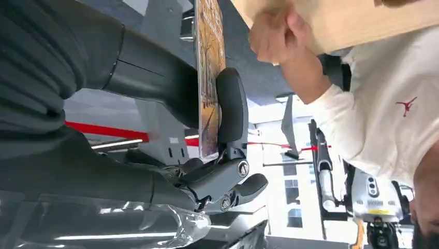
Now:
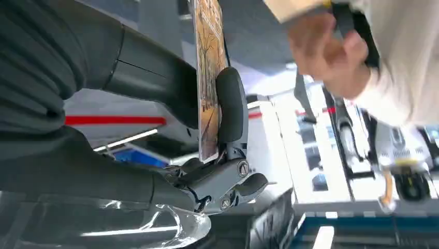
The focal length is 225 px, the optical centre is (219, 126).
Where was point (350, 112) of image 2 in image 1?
[331, 154]
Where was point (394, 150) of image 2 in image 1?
[369, 199]
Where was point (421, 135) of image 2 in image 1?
[394, 188]
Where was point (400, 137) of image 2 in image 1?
[375, 187]
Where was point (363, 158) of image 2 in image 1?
[339, 202]
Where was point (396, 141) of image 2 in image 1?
[371, 191]
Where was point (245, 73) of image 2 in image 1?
hidden
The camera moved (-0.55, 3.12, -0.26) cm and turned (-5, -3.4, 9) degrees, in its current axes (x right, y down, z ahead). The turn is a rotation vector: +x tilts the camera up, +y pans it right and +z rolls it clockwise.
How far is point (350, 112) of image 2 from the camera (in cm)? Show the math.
Match in image 1: (331, 154)
Lens distortion: small
Without the rotation = (331, 154) rotated by (5, 3.4, -9) degrees = (349, 115)
Shift in y = 115 − 112 = 3 px, too small to triangulate
Depth by eye ≈ 170.2 cm
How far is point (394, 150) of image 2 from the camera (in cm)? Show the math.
Match in image 1: (369, 199)
Lens distortion: small
Without the rotation = (369, 199) rotated by (5, 3.4, -9) degrees = (394, 155)
Shift in y = 155 − 150 = 5 px, too small to triangulate
Depth by eye ≈ 144.7 cm
